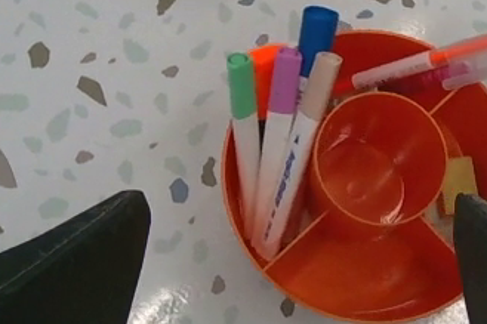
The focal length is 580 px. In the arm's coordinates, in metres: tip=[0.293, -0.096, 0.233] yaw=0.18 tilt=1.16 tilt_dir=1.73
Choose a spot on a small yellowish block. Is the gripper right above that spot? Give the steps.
Small yellowish block: pixel (461, 175)
Where the gripper would land: (296, 255)
Error right in the picture ≈ 0.093 m
Error up in the picture ≈ 0.044 m
Picture right, in the arm's axes = (cos(yaw), sin(yaw)) = (cos(0.18), sin(0.18)) = (0.984, 0.179)
Picture up, in the arm's axes = (-sin(yaw), cos(yaw)) = (-0.179, 0.984)
Move = error right * picture right + error up * picture up = 0.093 * (0.984, 0.179) + 0.044 * (-0.179, 0.984) = (0.084, 0.060) m
Target = tip + move = (0.293, -0.096) + (0.084, 0.060) = (0.377, -0.036) m
Distance to move = sqrt(0.084^2 + 0.060^2) = 0.103 m
Lined up (within 0.02 m)? 0.103 >= 0.02, so no
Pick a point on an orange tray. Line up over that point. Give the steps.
Orange tray: pixel (395, 278)
Where the gripper would land: (296, 255)
Error right in the picture ≈ 0.059 m
Error up in the picture ≈ -0.012 m
Picture right, in the arm's axes = (cos(yaw), sin(yaw)) = (cos(0.18), sin(0.18)) = (0.984, 0.179)
Picture up, in the arm's axes = (-sin(yaw), cos(yaw)) = (-0.179, 0.984)
Move = error right * picture right + error up * picture up = 0.059 * (0.984, 0.179) + (-0.012) * (-0.179, 0.984) = (0.060, -0.001) m
Target = tip + move = (0.293, -0.096) + (0.060, -0.001) = (0.353, -0.097) m
Distance to move = sqrt(0.060^2 + (-0.001)^2) = 0.060 m
Lined up before the move (within 0.02 m)? 0.060 >= 0.02, so no
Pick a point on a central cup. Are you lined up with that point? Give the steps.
Central cup: pixel (378, 157)
Where the gripper would land: (296, 255)
Error right in the picture ≈ 0.048 m
Error up in the picture ≈ 0.058 m
Picture right, in the arm's axes = (cos(yaw), sin(yaw)) = (cos(0.18), sin(0.18)) = (0.984, 0.179)
Picture up, in the arm's axes = (-sin(yaw), cos(yaw)) = (-0.179, 0.984)
Move = error right * picture right + error up * picture up = 0.048 * (0.984, 0.179) + 0.058 * (-0.179, 0.984) = (0.037, 0.066) m
Target = tip + move = (0.293, -0.096) + (0.037, 0.066) = (0.330, -0.030) m
Distance to move = sqrt(0.037^2 + 0.066^2) = 0.076 m
Lined up (within 0.02 m)? 0.076 >= 0.02, so no
